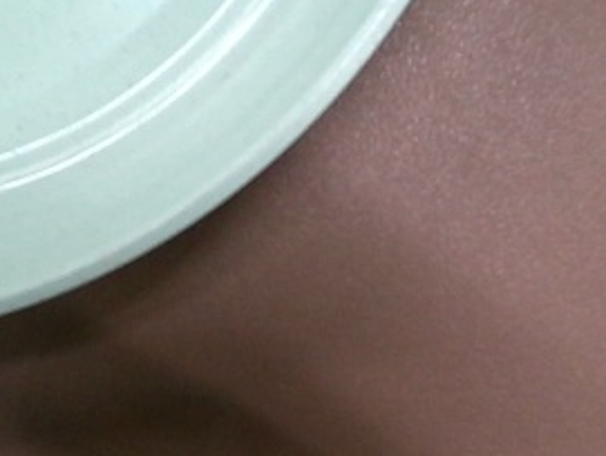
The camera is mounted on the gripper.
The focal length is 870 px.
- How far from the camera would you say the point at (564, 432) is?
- Its depth is about 14.4 cm.
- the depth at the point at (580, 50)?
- Estimated at 14.1 cm.
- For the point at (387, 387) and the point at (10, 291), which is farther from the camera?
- The point at (387, 387), I'd say.
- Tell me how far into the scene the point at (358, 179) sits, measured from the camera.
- It's roughly 14.1 cm from the lens.
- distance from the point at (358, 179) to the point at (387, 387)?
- Best guess: 3.5 cm.
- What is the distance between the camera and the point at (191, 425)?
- Maybe 14.2 cm.
